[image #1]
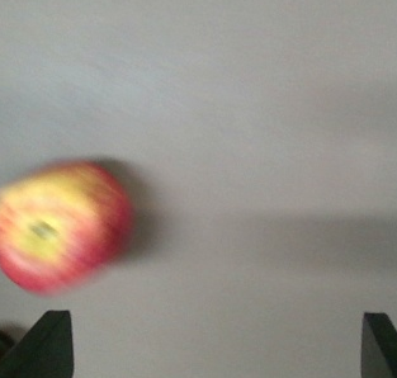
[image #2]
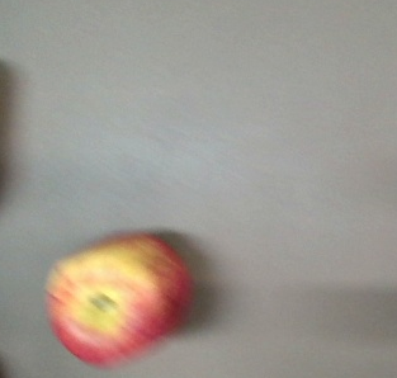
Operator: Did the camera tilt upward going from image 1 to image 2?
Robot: Yes.
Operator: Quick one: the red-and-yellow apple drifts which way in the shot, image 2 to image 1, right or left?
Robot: Left.
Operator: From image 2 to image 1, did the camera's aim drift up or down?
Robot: Down.
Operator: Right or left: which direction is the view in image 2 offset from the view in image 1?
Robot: Left.
